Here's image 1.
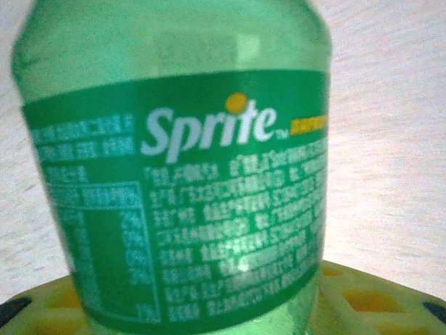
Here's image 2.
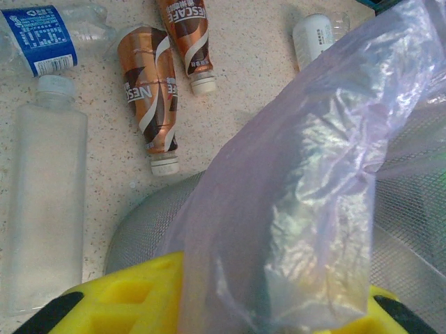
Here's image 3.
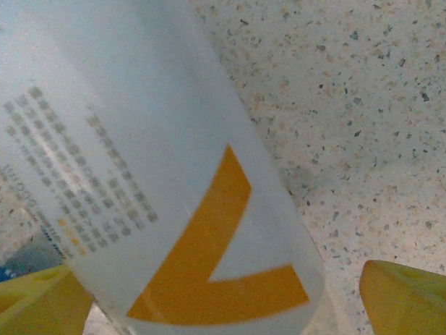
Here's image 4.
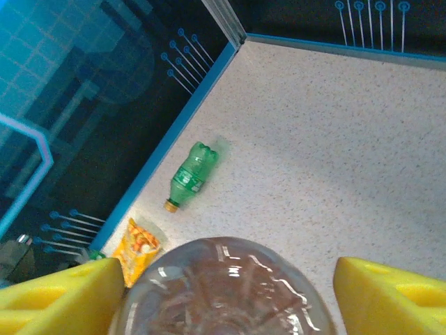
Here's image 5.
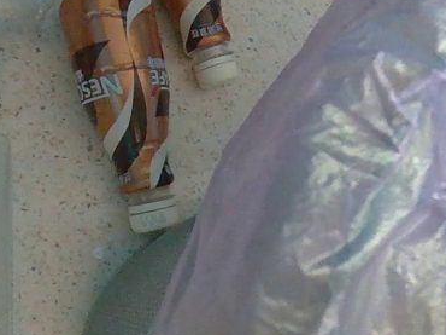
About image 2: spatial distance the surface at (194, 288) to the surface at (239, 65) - 41cm
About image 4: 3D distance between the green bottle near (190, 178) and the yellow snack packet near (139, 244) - 19cm
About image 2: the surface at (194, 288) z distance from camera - 6cm
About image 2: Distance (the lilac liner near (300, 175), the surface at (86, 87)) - 31cm
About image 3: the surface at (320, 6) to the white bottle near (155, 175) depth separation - 5cm
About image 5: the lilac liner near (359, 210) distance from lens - 6cm
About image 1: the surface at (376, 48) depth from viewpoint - 26cm
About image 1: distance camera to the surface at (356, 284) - 7cm
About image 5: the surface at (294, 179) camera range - 6cm
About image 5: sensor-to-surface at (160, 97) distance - 31cm
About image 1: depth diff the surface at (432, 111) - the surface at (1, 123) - 5cm
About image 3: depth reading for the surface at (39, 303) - 7cm
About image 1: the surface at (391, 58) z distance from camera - 26cm
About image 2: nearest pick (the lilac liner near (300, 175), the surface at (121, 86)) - the lilac liner near (300, 175)
